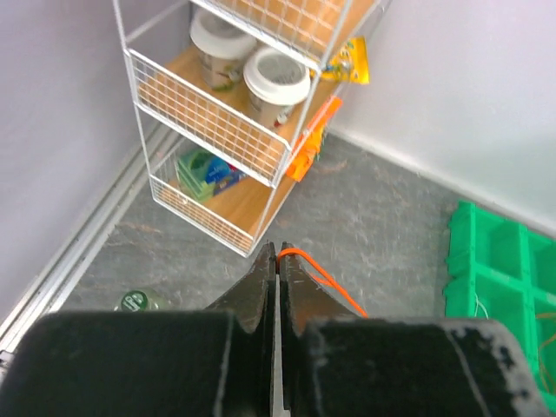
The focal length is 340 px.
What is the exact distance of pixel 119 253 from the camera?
549 mm

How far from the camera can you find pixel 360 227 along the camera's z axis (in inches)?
27.07

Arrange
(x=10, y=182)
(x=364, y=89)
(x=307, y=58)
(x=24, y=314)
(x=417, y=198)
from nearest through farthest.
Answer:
1. (x=307, y=58)
2. (x=10, y=182)
3. (x=24, y=314)
4. (x=364, y=89)
5. (x=417, y=198)

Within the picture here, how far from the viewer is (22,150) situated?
1.322ft

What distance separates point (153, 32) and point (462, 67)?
1.740ft

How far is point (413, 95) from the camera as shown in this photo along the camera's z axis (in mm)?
674

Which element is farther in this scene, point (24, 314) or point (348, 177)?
point (348, 177)

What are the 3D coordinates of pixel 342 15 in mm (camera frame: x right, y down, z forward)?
(37, -123, 214)

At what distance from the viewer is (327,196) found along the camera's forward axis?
70.2 centimetres

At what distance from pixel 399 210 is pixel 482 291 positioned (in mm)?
221

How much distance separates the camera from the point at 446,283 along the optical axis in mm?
677

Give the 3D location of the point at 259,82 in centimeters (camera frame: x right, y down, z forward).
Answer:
(-2.5, -13.0, 34.9)

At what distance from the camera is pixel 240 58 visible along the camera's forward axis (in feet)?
1.233

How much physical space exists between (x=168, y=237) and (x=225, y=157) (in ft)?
0.808

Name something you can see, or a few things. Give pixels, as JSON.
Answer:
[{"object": "wire shelf", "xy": [217, 130]}]

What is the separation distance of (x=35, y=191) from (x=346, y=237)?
0.511m

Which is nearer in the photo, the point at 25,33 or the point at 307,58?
the point at 307,58

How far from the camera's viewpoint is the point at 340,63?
0.465 metres
